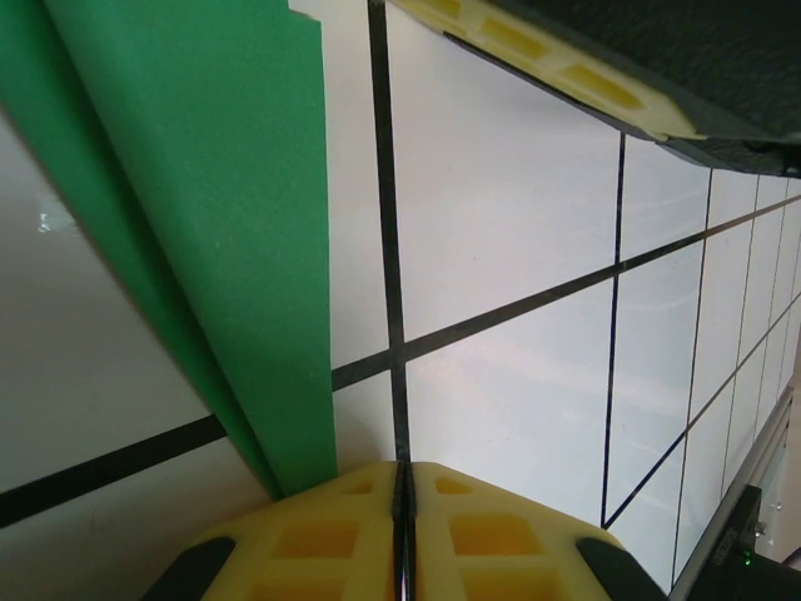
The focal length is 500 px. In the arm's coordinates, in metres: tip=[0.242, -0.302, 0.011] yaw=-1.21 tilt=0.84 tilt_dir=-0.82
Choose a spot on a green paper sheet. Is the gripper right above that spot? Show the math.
Green paper sheet: at (207, 94)
Where the gripper would land: (387, 474)
Offset right in the image ≈ -0.033 m
Offset up in the image ≈ 0.065 m
Image right, in the arm's axes = (cos(yaw), sin(yaw)) = (cos(-1.21), sin(-1.21)) = (0.353, -0.936)
Image up, in the arm's axes = (-sin(yaw), cos(yaw)) = (0.936, 0.353)
Move = offset right · image right + offset up · image up = -0.033 · (0.353, -0.936) + 0.065 · (0.936, 0.353) = (0.049, 0.054) m
Target = tip + move = (0.242, -0.302) + (0.049, 0.054) = (0.291, -0.248) m
Distance to move = √(0.049² + 0.054²) = 0.073 m
Lined up (within 0.02 m)? 0.073 ≥ 0.02, so no
